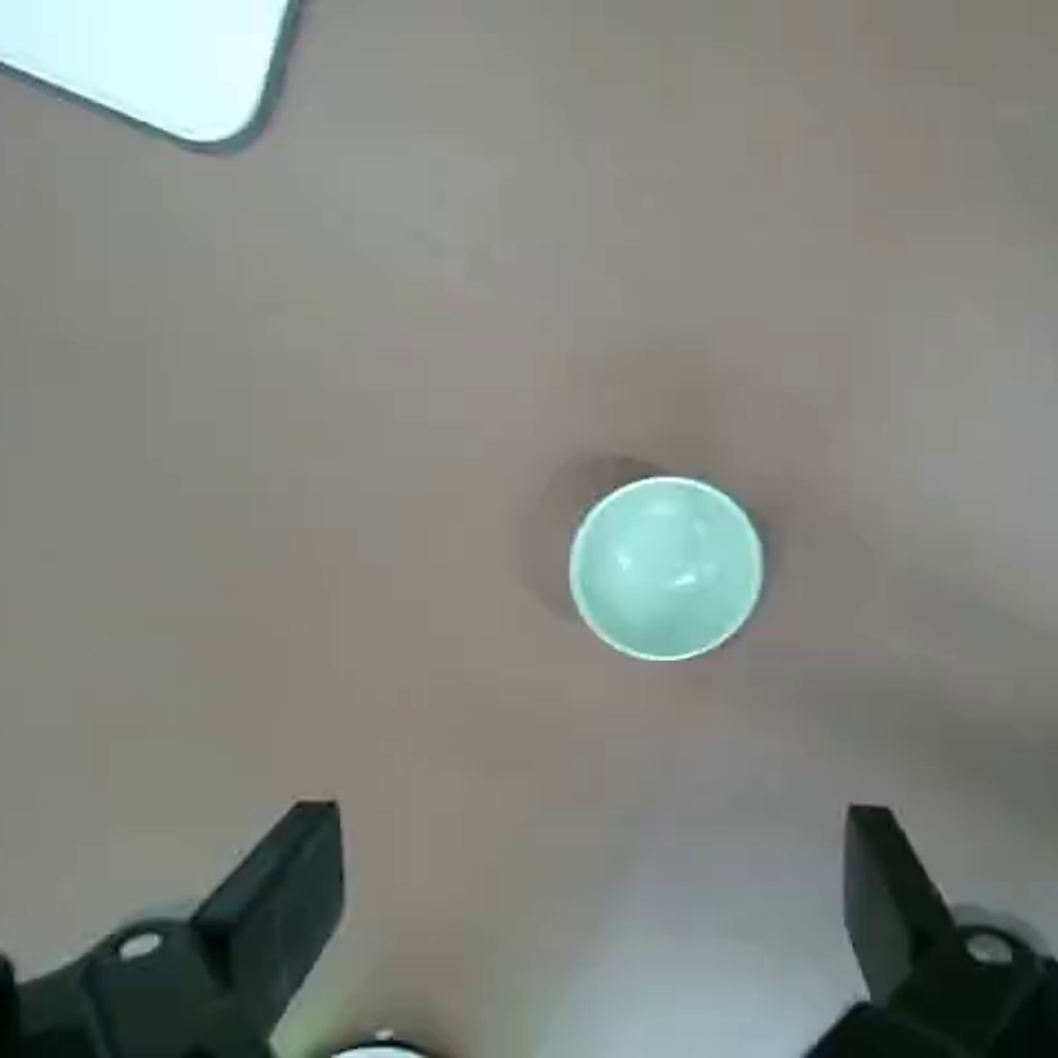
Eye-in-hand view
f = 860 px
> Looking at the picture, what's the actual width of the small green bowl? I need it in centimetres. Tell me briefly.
12.7 centimeters or so.
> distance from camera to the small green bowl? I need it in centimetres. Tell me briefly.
Close to 58.7 centimeters.
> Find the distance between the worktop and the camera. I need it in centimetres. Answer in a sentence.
I'd estimate 55.5 centimeters.
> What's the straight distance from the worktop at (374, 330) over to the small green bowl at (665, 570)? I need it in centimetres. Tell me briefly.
roughly 24.9 centimeters
